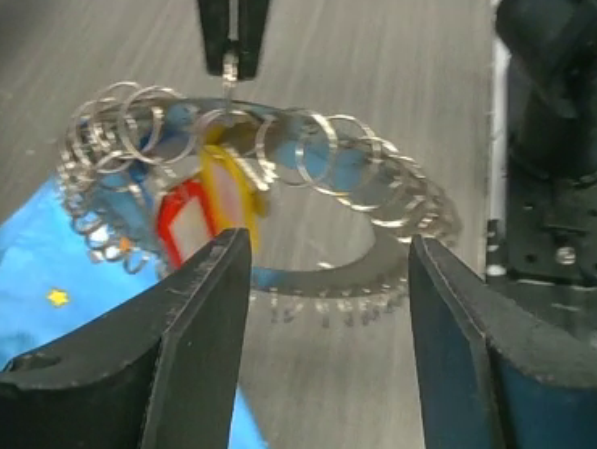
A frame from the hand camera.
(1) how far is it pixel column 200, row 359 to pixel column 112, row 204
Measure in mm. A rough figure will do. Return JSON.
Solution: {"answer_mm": 126}
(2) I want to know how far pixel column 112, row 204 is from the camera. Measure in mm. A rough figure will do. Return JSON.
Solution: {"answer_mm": 210}
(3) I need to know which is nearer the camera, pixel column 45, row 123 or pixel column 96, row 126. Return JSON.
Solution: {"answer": "pixel column 96, row 126"}
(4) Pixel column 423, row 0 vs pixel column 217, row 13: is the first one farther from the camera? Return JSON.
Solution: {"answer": true}
